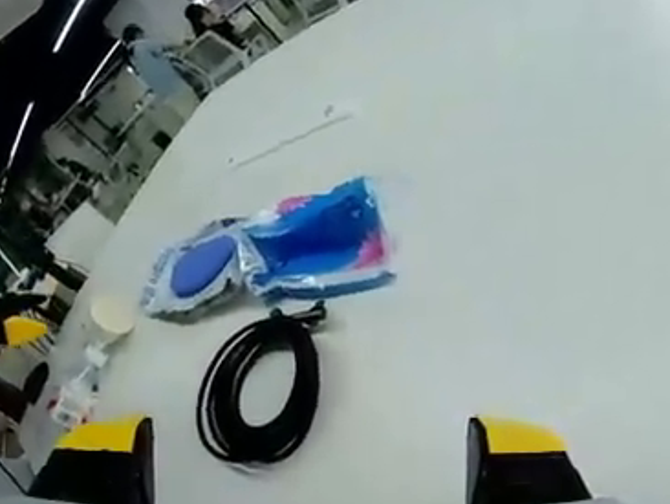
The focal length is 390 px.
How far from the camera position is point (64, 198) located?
447.9 centimetres

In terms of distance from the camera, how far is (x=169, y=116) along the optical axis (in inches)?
166.34

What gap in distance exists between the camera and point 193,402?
0.30 m

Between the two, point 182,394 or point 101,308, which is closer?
point 182,394

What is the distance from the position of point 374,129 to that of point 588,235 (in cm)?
26.0

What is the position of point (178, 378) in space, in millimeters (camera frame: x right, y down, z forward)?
(-149, 123, 336)

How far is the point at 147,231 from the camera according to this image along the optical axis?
682mm

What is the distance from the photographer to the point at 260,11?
328.3 cm

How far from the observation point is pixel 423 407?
19.2 centimetres

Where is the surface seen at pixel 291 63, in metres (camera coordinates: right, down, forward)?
(-0.089, -0.417, 0.779)

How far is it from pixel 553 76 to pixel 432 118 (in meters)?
0.12

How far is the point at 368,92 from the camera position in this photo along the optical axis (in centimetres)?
45.5

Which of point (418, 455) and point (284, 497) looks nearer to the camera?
point (418, 455)

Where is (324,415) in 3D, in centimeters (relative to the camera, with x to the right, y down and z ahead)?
(-0.5, 10.0, 22.4)

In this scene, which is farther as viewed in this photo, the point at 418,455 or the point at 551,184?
the point at 551,184

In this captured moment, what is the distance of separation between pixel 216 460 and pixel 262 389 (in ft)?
0.22

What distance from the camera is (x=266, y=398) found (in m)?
0.26

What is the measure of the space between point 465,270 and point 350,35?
611mm

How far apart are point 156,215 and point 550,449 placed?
0.76 m

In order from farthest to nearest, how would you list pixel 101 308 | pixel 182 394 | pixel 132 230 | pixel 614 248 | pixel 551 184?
pixel 132 230 > pixel 101 308 > pixel 182 394 > pixel 551 184 > pixel 614 248

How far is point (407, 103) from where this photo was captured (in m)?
0.39

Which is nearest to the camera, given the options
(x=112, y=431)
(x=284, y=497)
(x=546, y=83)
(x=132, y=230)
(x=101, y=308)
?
(x=112, y=431)

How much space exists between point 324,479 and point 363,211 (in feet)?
0.60
